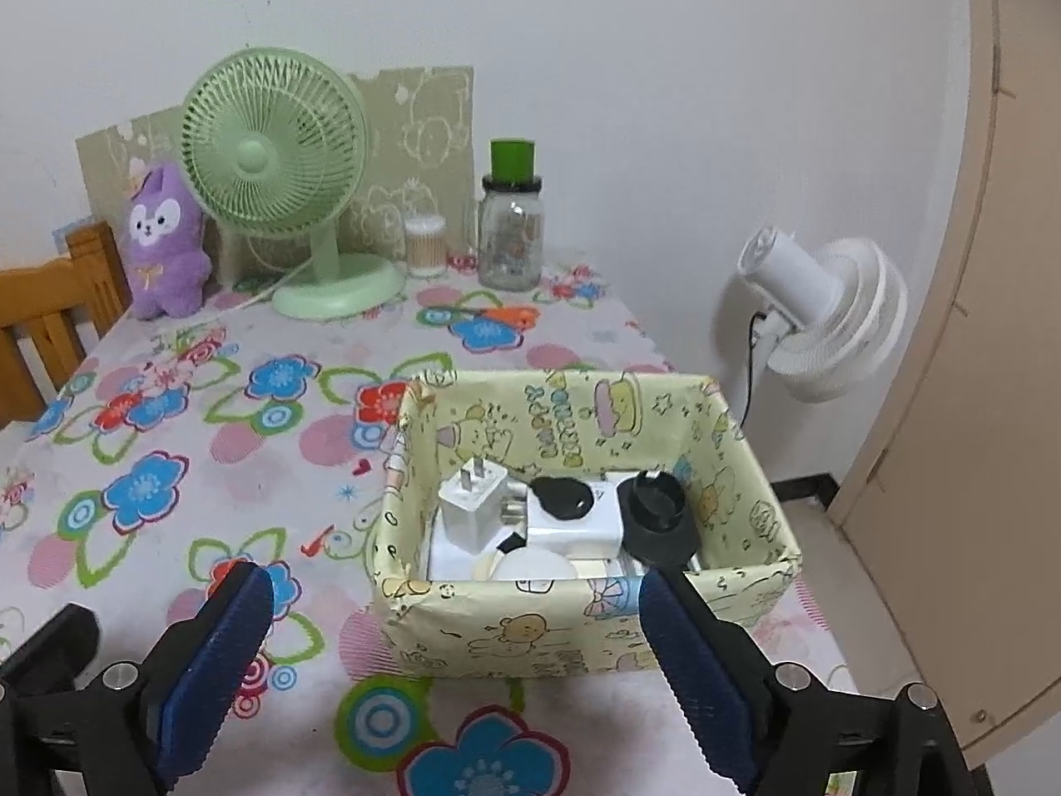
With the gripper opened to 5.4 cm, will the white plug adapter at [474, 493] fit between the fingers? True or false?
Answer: true
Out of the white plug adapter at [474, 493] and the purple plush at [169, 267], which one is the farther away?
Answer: purple plush
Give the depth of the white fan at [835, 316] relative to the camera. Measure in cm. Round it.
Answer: 58
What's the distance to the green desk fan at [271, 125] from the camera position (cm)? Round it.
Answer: 40
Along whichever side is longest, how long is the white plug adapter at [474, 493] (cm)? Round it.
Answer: 6
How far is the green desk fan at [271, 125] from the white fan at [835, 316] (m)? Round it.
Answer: 0.76
